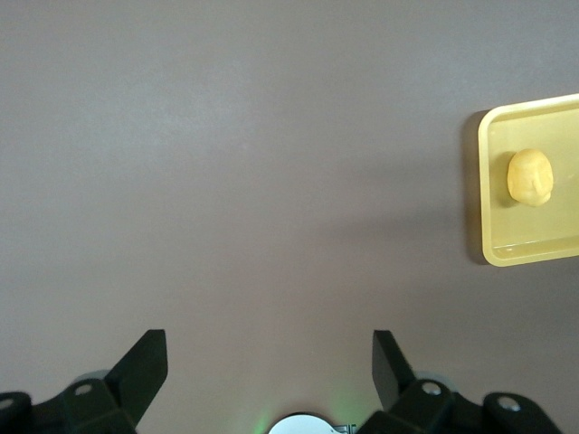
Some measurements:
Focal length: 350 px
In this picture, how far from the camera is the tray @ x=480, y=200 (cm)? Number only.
56.8

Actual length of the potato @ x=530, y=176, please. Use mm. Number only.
85

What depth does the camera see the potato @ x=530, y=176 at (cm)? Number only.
52.2

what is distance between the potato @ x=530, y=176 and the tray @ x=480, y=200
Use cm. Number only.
7.6

